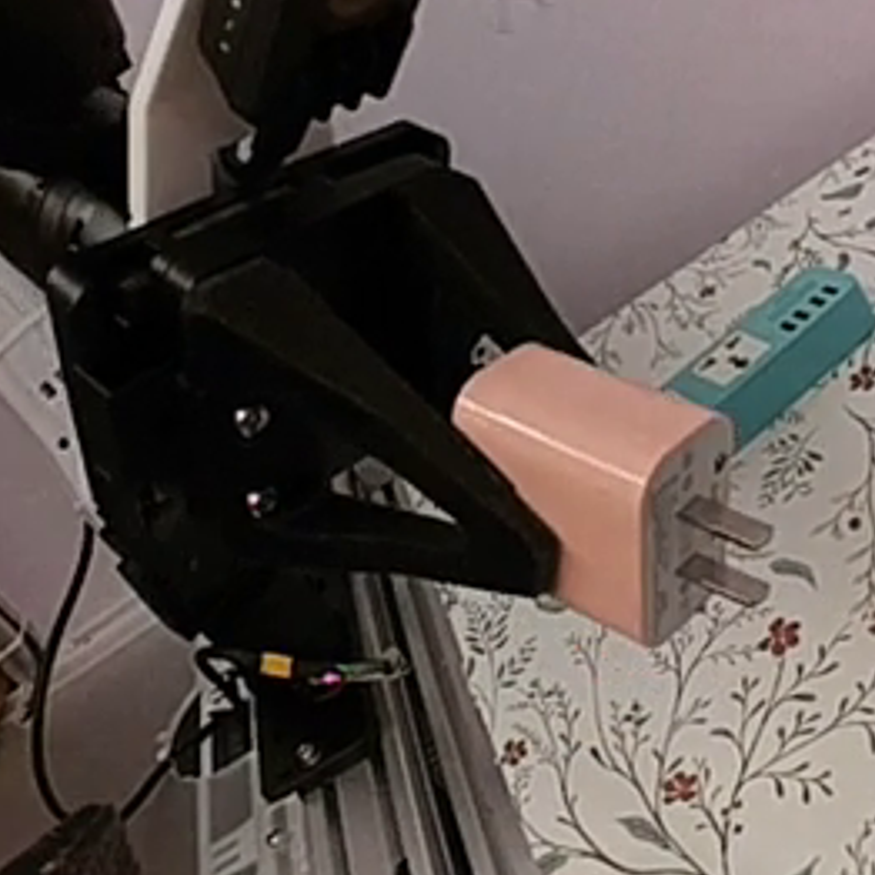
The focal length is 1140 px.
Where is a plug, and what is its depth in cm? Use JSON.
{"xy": [619, 462], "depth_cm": 18.0}
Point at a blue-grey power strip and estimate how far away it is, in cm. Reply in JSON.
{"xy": [813, 322], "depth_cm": 58.3}
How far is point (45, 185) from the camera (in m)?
0.257
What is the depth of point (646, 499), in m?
0.177
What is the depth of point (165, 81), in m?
0.203
